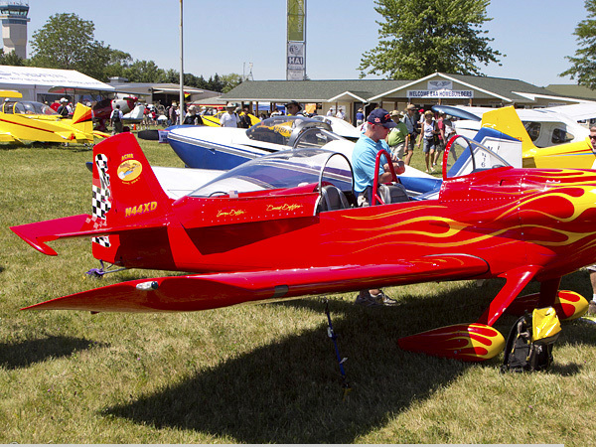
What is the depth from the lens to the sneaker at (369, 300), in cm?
631.6
